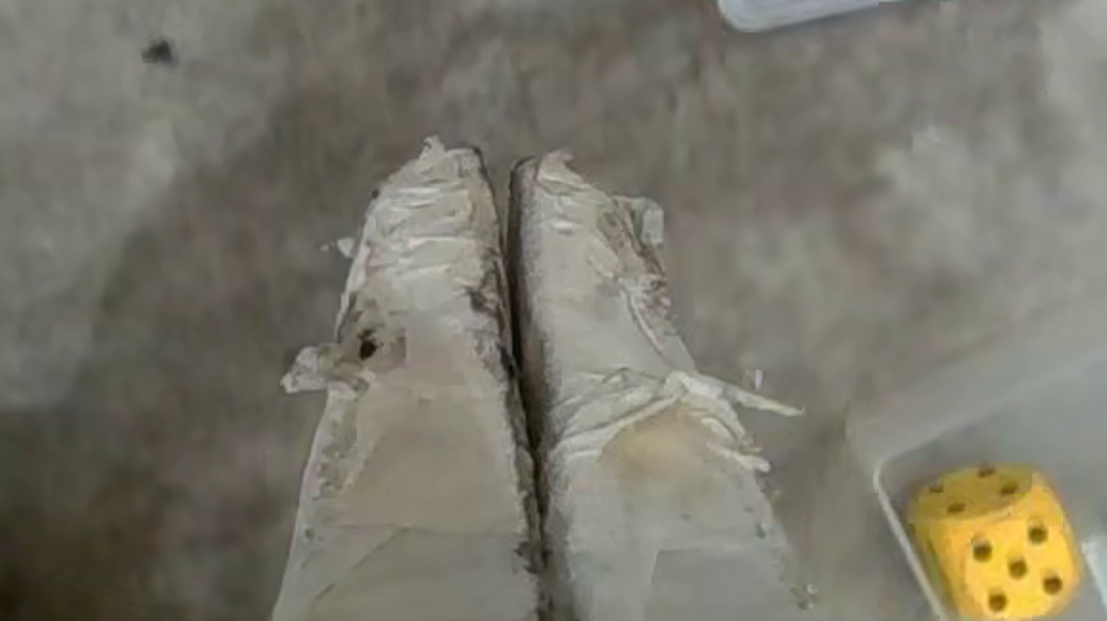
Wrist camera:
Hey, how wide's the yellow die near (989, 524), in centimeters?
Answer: Roughly 5.5 cm
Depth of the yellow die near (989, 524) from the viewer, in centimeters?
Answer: Roughly 47.3 cm
